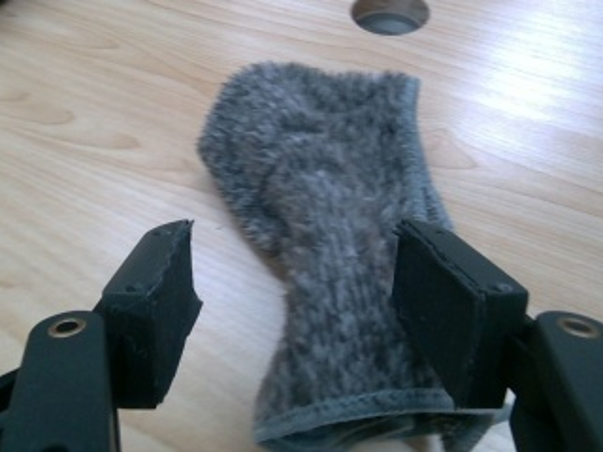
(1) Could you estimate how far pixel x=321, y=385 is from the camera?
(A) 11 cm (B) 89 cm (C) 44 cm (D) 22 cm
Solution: (A)
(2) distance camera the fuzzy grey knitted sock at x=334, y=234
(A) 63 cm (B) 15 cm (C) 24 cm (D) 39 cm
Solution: (B)
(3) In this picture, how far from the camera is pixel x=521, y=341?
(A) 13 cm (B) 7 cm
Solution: (B)
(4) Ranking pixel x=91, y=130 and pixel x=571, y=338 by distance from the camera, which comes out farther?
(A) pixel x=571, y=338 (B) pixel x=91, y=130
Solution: (B)
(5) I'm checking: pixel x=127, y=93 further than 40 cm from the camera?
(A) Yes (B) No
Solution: (B)
